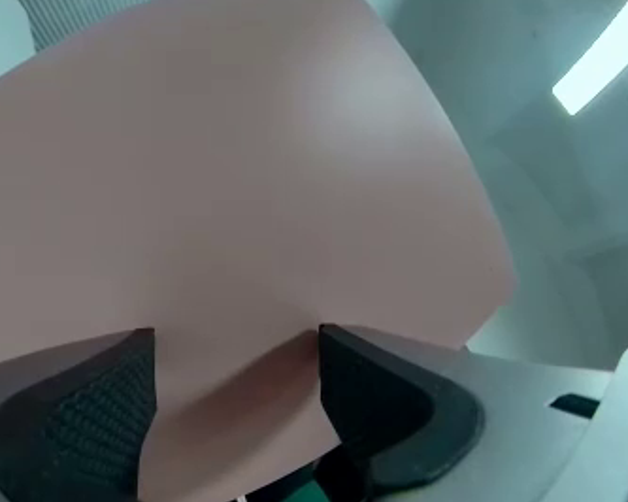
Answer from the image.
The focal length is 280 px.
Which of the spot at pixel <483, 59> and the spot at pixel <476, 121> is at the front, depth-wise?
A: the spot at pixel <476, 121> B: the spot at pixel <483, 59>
B
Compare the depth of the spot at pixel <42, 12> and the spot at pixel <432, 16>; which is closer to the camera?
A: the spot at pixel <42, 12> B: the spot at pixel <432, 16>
A
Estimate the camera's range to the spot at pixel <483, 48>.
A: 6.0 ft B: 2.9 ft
A
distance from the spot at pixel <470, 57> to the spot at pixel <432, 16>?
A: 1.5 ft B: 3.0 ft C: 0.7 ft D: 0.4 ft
A
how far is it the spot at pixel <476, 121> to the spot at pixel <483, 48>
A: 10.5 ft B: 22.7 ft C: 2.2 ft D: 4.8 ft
C
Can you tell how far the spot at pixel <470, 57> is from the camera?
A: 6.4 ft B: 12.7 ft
A
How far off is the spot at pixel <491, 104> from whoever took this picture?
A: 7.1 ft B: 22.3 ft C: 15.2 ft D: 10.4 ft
A
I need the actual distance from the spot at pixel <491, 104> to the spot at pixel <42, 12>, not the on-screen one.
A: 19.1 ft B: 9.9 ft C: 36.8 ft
B
